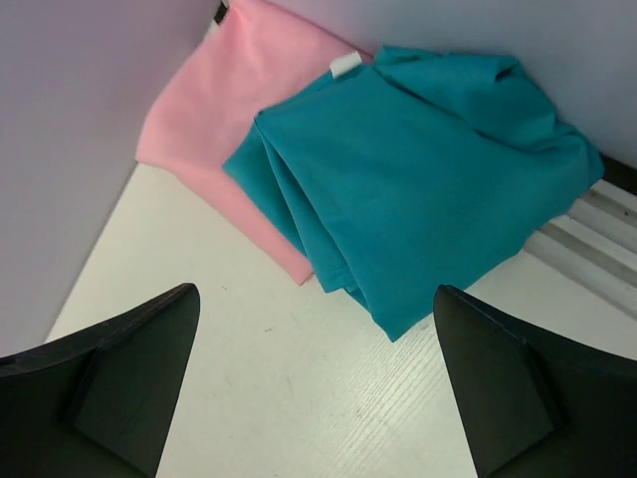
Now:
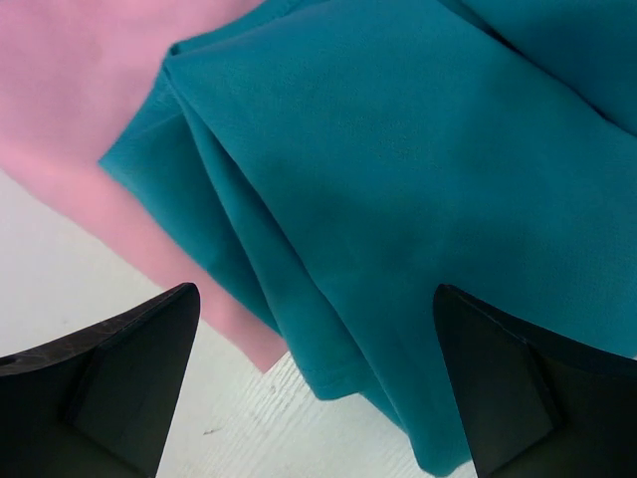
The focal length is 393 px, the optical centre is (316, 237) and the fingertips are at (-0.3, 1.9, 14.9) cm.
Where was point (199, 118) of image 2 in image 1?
[270, 141]
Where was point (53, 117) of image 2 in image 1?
[201, 145]
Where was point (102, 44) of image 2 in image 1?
[226, 111]
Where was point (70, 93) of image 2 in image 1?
[209, 134]
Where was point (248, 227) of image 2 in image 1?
[292, 199]
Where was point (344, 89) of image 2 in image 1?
[342, 125]
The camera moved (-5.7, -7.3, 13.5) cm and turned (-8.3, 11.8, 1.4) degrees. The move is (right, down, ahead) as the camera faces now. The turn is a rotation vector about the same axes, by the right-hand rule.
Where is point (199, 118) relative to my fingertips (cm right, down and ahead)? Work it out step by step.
In image 1: (270, 141)
Lens distortion: small
Without the rotation = (270, 141) rotated by (8.3, -11.8, -1.4) degrees = (177, 74)
Parallax in y = 74 - 118 = -44 px
Pixels from centre = 74 - 237 = -163 px
Depth = (focal length * move down - pixels from centre * move ahead) / parallax = (393 * (-7.3) - (-163) * 13.5) / (-44) = (-2868.9 - (-2200.5)) / (-44) = -668.4 / (-44) = 15.2 cm
Right of the camera = (x - centre x) * depth / focal length = (199 - 316) * 15.2 / 393 = -4.5 cm
Down from the camera = (y - centre y) * depth / focal length = (118 - 237) * 15.2 / 393 = -4.6 cm
Offset = (right, down, depth) - fingertips = (-4.5, -4.6, 15.2) - (-0.3, 1.9, 14.9) = (-4.2, -6.5, 0.3) cm
Between the fingers? no
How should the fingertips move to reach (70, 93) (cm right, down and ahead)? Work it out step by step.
In image 1: (209, 134)
Lens distortion: small, but the shift is too small to rely on once the turn is undone
Depth by eye: about 17.8 cm
Right of the camera: about -11.3 cm
Down from the camera: about -6.6 cm
Offset = (right, down, depth) - fingertips = (-11.3, -6.6, 17.8) - (-0.3, 1.9, 14.9) = (-11.0, -8.5, 2.9) cm
Between the fingers? no
